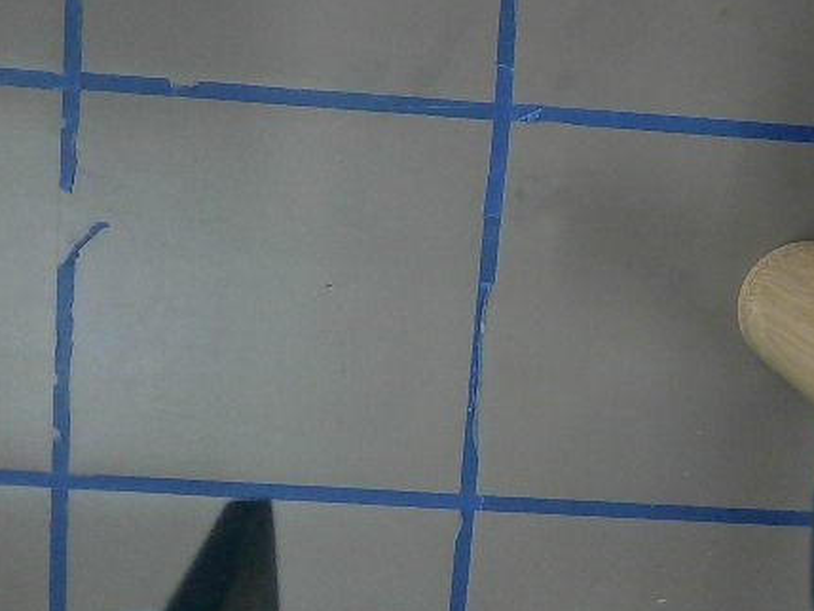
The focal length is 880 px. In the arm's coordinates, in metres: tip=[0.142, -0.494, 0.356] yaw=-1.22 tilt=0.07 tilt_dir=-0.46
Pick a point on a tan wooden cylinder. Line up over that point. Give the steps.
Tan wooden cylinder: at (807, 296)
Going straight down, the gripper lands at: (466, 253)
Error right in the picture ≈ 0.171 m
Error up in the picture ≈ -0.018 m
Picture right, in the arm's axes = (cos(yaw), sin(yaw)) = (cos(-1.22), sin(-1.22)) = (0.344, -0.939)
Picture up, in the arm's axes = (-sin(yaw), cos(yaw)) = (0.939, 0.344)
Move = error right * picture right + error up * picture up = 0.171 * (0.344, -0.939) + (-0.018) * (0.939, 0.344) = (0.042, -0.167) m
New position = tip + move = (0.142, -0.494) + (0.042, -0.167) = (0.184, -0.661) m
Length of the move = sqrt(0.042^2 + (-0.167)^2) = 0.172 m
Lined up to begin with (within 0.02 m)? 0.172 >= 0.02, so no
